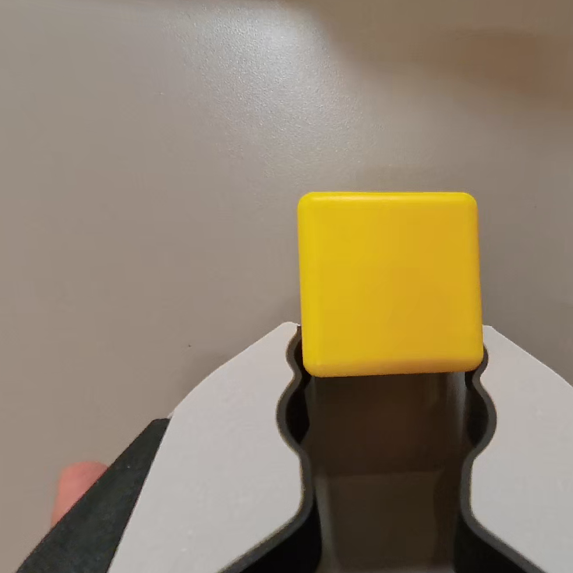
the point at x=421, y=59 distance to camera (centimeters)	17.9
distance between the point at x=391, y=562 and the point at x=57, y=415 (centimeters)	10.5
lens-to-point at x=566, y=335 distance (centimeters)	13.8
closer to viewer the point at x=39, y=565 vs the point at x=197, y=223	point at x=39, y=565
